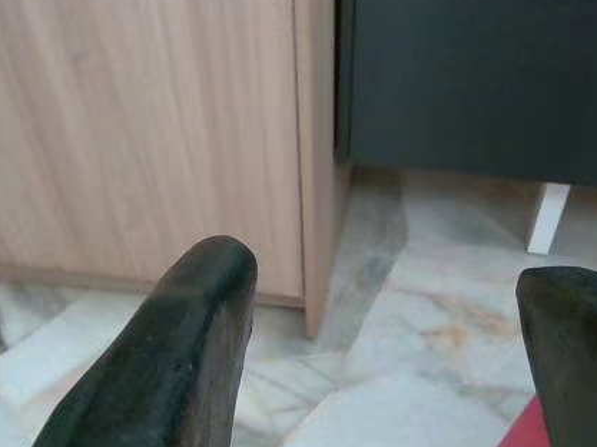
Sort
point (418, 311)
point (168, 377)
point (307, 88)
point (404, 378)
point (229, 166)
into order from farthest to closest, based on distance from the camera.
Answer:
point (418, 311)
point (404, 378)
point (229, 166)
point (307, 88)
point (168, 377)

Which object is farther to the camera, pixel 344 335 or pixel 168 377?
pixel 344 335

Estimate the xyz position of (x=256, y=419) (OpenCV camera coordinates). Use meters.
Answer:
(-0.055, 0.265, 0.781)

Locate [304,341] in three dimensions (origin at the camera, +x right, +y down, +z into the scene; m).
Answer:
(0.010, 0.181, 0.883)

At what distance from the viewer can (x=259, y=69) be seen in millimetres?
625

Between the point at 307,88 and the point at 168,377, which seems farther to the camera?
the point at 307,88

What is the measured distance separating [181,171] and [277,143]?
0.438 feet

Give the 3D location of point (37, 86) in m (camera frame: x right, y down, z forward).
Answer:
(-0.299, -0.157, 0.695)

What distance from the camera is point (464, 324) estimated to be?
2.943 ft

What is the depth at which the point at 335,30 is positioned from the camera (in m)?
0.755

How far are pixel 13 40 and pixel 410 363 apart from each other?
65.3 cm

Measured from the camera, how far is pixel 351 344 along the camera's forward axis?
875 millimetres

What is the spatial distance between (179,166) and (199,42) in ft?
0.544

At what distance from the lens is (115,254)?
0.846m

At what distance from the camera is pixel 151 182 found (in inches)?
29.58

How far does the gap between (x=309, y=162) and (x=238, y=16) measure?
0.182m

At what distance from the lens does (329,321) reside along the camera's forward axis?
913 mm

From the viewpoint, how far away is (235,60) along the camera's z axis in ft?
2.048

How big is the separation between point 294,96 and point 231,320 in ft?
1.874

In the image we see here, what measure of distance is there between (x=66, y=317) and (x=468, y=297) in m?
0.647

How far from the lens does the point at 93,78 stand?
0.673 metres

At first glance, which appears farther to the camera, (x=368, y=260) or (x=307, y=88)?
(x=368, y=260)

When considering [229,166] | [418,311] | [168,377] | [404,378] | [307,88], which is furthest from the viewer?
[418,311]
